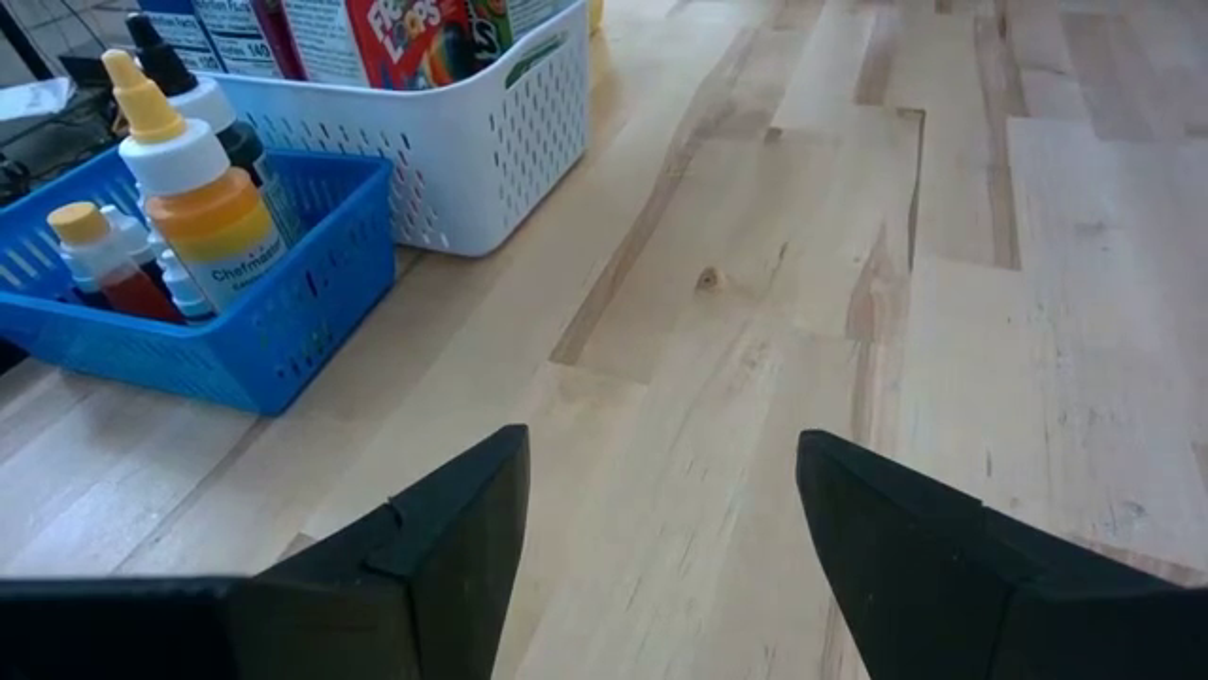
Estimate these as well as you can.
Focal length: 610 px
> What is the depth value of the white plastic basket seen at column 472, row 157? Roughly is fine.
Approximately 26 cm
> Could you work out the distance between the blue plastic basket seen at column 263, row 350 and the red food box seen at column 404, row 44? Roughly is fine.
Approximately 14 cm
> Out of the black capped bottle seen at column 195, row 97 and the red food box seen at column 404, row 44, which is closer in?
The black capped bottle
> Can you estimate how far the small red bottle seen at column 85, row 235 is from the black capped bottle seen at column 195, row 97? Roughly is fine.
Approximately 7 cm
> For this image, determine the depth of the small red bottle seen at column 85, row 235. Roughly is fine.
Approximately 23 cm
